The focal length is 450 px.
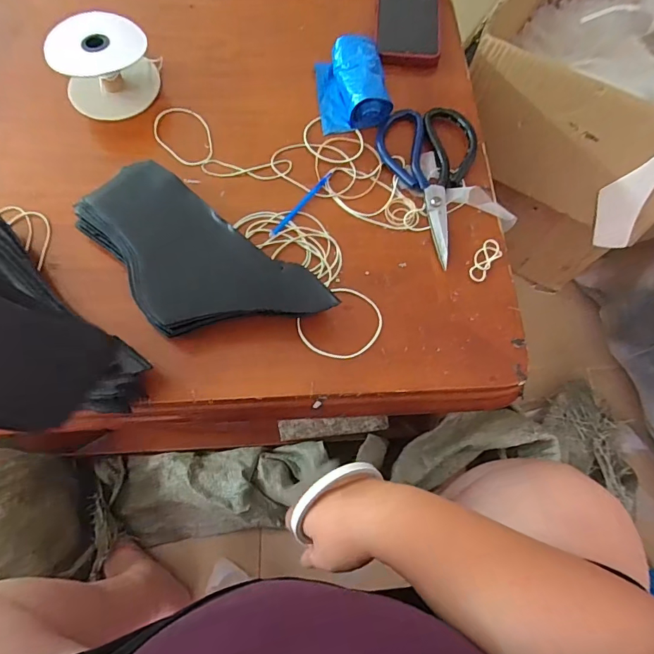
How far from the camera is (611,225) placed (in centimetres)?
61.9

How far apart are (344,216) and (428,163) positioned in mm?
112

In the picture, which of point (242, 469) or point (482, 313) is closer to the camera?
point (482, 313)

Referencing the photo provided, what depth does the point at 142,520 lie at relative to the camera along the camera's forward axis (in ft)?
2.350

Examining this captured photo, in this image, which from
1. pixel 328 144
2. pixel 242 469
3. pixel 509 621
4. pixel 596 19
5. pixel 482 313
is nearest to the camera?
pixel 509 621

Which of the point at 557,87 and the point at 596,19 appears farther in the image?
the point at 596,19

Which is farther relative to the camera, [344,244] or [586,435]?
[586,435]

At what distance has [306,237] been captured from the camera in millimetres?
449

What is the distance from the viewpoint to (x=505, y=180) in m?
0.647

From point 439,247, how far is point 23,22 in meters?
0.587

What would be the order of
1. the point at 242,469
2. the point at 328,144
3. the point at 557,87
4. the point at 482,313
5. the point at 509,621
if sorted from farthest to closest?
the point at 242,469 > the point at 557,87 > the point at 328,144 > the point at 482,313 > the point at 509,621

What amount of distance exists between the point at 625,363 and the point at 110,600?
2.706 feet

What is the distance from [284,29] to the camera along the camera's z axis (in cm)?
55.8

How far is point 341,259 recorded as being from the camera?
44.4 cm

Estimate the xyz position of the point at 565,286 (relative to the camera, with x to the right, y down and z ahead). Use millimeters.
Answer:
(487, -83, 917)

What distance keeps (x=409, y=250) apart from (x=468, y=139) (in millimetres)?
152

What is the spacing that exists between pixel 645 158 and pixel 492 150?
0.596 ft

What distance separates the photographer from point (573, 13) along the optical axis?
750mm

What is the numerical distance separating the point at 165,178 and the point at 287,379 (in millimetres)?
218

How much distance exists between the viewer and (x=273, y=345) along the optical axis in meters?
0.414

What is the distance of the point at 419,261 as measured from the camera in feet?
1.462

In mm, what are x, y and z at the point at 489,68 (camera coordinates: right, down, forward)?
(206, -328, 569)

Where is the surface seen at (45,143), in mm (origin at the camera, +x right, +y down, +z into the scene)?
(-311, -203, 496)
